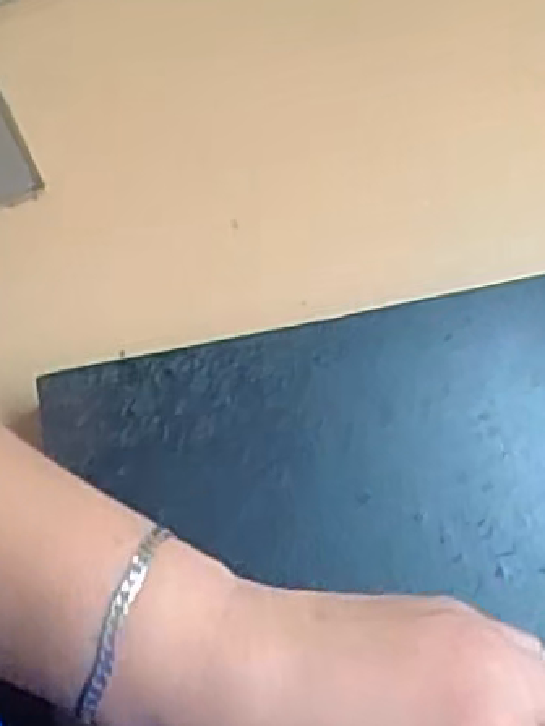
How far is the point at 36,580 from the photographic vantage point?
0.907 feet

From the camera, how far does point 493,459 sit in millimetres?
356

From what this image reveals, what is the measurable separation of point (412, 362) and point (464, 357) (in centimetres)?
1.9

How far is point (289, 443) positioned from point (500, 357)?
8.4 cm

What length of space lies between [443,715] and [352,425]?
12.4 cm

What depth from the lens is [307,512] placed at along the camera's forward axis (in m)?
0.35

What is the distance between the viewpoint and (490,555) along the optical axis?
1.127 feet

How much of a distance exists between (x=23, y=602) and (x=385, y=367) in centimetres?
16.0

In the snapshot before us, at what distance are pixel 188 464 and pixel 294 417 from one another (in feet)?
0.14

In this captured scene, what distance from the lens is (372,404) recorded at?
1.205 ft

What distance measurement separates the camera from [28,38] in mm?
489

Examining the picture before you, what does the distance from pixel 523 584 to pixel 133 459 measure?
13.8 centimetres

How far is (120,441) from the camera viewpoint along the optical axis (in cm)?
36.0

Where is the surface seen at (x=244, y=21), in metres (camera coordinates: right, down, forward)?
(-0.015, -0.183, 0.526)

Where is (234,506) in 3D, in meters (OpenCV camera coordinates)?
(-0.013, 0.049, 0.352)

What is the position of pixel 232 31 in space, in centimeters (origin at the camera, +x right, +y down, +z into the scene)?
(-2.1, -17.7, 52.5)

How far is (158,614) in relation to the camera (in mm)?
278

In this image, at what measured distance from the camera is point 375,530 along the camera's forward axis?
0.34 metres
